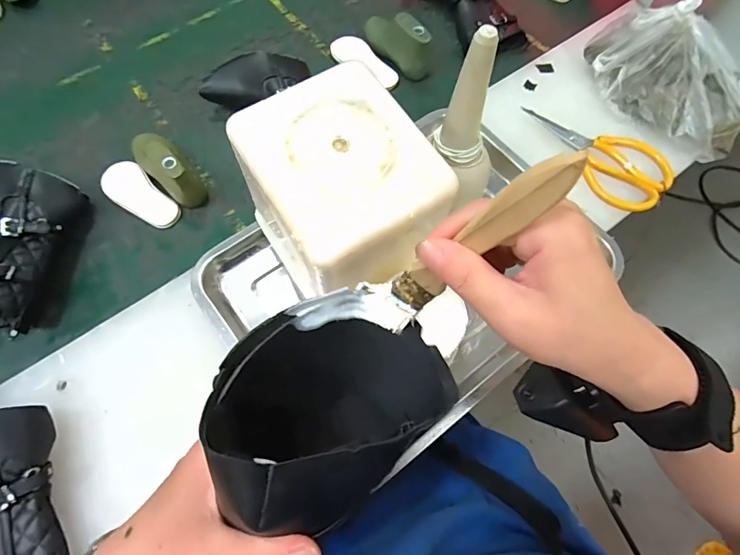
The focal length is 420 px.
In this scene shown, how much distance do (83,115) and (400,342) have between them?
0.637 m

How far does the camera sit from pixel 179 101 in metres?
0.626

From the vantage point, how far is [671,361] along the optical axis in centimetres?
20.1

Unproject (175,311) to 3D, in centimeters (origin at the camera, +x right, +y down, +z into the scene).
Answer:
(-20.9, 3.6, 45.3)

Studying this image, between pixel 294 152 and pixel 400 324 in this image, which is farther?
pixel 294 152

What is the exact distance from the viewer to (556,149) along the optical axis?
525mm

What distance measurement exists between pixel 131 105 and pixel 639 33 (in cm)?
68.8

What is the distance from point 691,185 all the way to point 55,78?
1803mm

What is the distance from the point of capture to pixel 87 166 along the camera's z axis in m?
0.576

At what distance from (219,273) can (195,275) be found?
24 mm

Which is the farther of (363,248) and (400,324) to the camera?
(363,248)

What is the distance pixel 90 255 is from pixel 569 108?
64.9 cm

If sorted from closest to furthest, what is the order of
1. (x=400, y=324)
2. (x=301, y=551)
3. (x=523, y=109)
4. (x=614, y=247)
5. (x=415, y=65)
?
(x=301, y=551), (x=400, y=324), (x=614, y=247), (x=523, y=109), (x=415, y=65)

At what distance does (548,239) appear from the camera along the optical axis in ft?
0.576

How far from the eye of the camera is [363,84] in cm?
33.6

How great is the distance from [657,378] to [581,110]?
1.565ft

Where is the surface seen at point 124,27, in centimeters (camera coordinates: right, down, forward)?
(-40.3, -41.1, 69.0)

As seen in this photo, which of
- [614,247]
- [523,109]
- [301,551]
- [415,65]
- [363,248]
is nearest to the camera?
[301,551]

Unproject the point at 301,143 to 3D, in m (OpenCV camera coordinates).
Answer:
(-0.051, -0.101, 0.316)

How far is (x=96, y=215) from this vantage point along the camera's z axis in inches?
21.61

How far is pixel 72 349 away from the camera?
0.438 metres

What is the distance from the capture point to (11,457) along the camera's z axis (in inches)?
14.18

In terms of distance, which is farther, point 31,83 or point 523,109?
point 31,83
